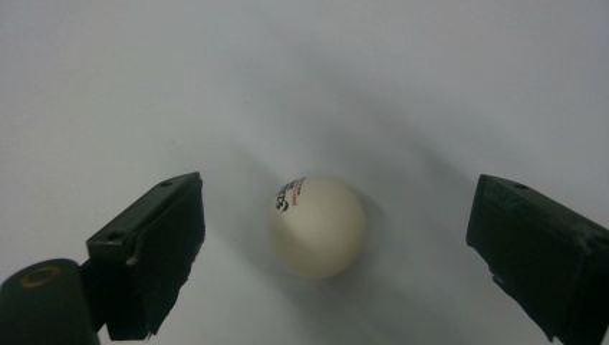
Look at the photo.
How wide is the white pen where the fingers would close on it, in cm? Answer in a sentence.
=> I don't see the white pen anywhere in the frame.
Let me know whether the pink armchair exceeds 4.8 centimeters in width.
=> There isn't a pink armchair in this view.
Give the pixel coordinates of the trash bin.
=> I don't see the trash bin anywhere in the frame.
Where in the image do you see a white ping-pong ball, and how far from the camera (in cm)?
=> [316, 227], 10.9 centimeters
